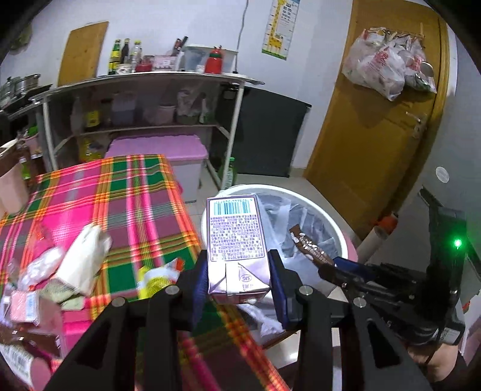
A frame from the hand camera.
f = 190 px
Of the white bin and the white paper bag, the one with the larger depth is the white bin.
Along the camera's viewing axis, the tabletop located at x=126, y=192 is 11 in out.
Comparing the purple drink carton and the yellow packet, the smaller distance from the camera belongs to the purple drink carton.
